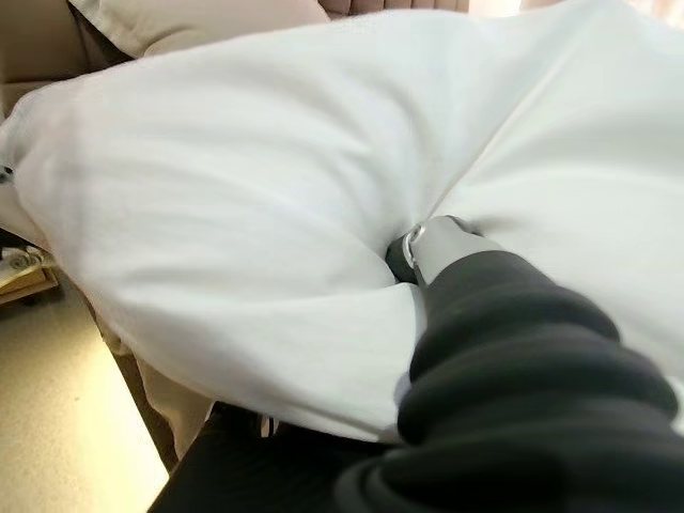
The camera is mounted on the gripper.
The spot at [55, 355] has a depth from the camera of 49.7 cm.
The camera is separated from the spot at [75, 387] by 46.0 cm.
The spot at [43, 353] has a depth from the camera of 49.7 cm.
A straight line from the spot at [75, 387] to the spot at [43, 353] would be 9.3 cm long.
